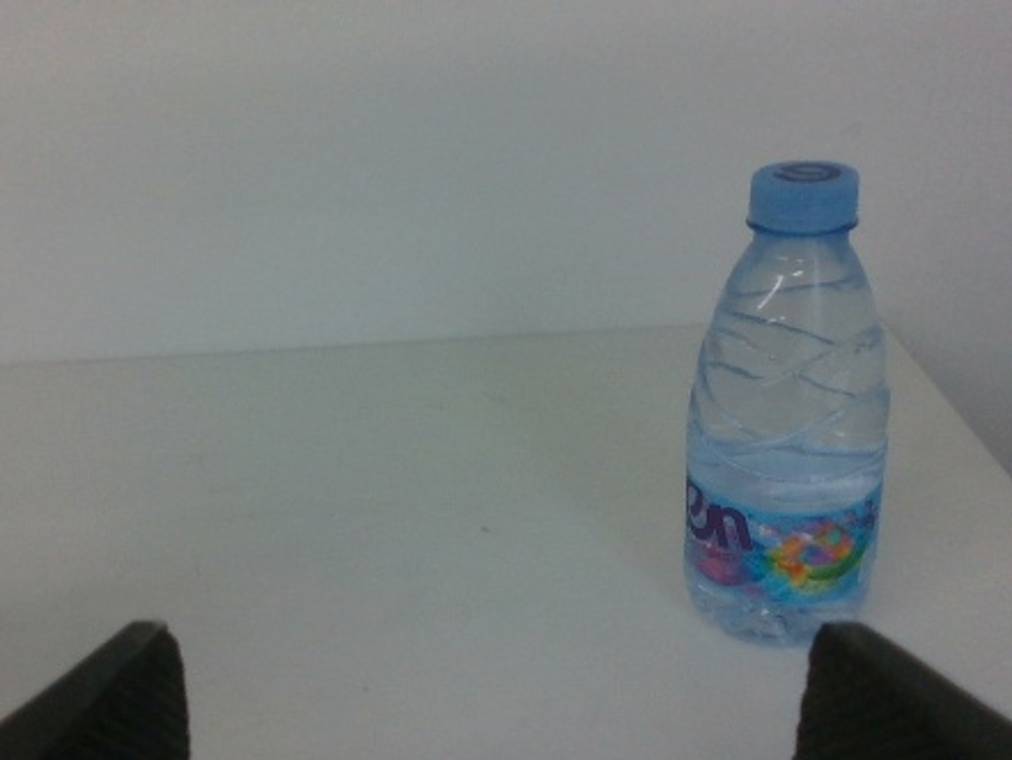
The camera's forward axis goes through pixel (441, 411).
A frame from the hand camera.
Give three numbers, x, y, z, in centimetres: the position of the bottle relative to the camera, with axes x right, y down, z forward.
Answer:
(11.3, -0.6, 33.5)
